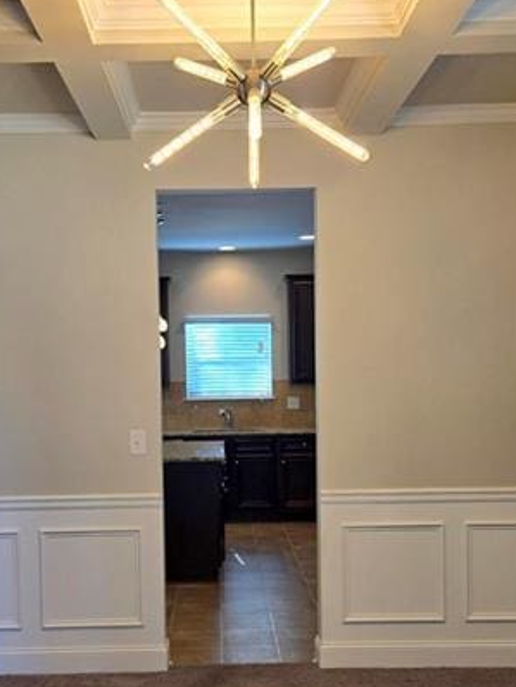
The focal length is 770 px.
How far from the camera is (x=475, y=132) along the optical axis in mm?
4038

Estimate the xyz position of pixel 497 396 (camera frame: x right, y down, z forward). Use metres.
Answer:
(1.22, 0.28, 4.00)

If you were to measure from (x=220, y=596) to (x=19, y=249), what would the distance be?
8.98ft

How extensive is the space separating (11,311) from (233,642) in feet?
7.22

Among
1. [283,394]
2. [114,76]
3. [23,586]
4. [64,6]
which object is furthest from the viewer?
[283,394]

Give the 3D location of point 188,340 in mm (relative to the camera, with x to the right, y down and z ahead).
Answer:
(-744, -15, 8293)

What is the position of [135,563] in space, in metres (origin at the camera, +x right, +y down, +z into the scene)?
(-0.63, 1.14, 3.89)

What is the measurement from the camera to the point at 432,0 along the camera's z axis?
261 centimetres

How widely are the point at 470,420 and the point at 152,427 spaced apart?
5.34 ft

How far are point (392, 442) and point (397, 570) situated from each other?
66 centimetres

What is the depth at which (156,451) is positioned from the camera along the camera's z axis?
394 centimetres

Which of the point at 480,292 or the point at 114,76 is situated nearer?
the point at 114,76

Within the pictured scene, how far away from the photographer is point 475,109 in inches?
157

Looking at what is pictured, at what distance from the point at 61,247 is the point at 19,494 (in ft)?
4.20

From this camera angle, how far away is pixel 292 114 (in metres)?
2.42

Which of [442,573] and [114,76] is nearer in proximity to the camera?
[114,76]

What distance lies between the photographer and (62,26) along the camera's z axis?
2.68 m

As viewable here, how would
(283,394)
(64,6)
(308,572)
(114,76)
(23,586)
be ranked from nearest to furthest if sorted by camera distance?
(64,6) → (114,76) → (23,586) → (308,572) → (283,394)

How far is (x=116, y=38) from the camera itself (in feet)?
9.31

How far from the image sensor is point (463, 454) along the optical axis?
13.1 ft

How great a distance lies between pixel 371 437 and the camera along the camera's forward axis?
397 cm

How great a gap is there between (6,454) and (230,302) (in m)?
4.67
